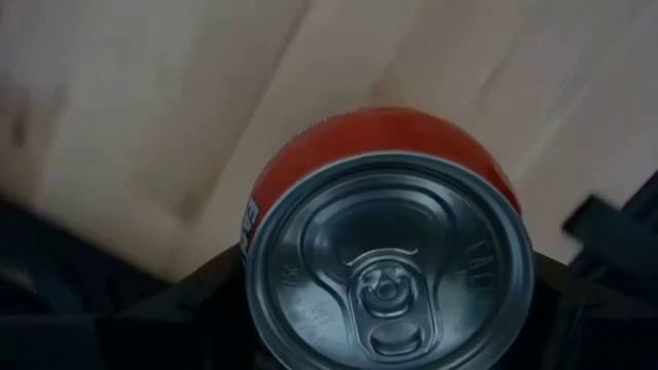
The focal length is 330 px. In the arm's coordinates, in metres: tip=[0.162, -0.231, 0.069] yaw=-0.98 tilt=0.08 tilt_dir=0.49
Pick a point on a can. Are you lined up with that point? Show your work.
Can: at (387, 250)
Going straight down, the gripper lands at: (362, 246)
Error right in the picture ≈ 0.000 m
Error up in the picture ≈ 0.020 m
Picture right, in the arm's axes = (cos(yaw), sin(yaw)) = (cos(-0.98), sin(-0.98)) = (0.557, -0.830)
Picture up, in the arm's axes = (-sin(yaw), cos(yaw)) = (0.830, 0.557)
Move = error right × picture right + error up × picture up = 0.000 × (0.557, -0.830) + 0.020 × (0.830, 0.557) = (0.017, 0.011) m
Goal = tip + move = (0.162, -0.231) + (0.017, 0.011) = (0.179, -0.220) m
Distance to move = √(0.017² + 0.011²) = 0.02025 m
Lined up (within 0.02 m)? 0.02025 ≥ 0.02, so no
